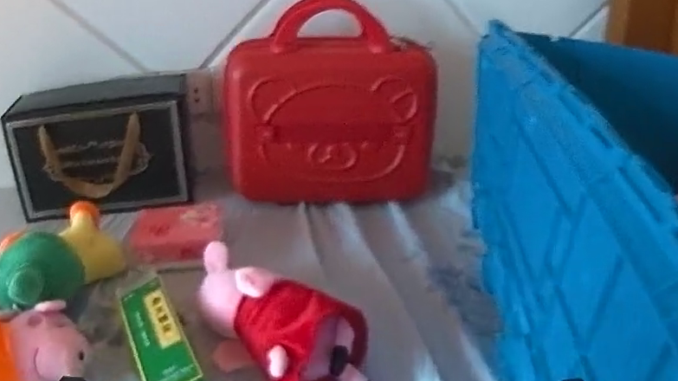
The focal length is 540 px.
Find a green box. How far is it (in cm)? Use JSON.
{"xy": [167, 363], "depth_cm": 45.7}
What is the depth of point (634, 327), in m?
0.210
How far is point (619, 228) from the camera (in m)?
0.235
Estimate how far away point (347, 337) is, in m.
0.480
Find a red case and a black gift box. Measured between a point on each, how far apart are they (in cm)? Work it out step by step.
Red case: pixel (321, 117), depth ≈ 70.8 cm
Black gift box: pixel (109, 145), depth ≈ 71.7 cm
Gap across the image ≈ 30.4 cm
Depth gap = 71.7 − 70.8 = 0.9 cm
Straight-line distance = √(gap across the image² + depth gap²) = √(30.4² + 0.9²) = 30.4 cm
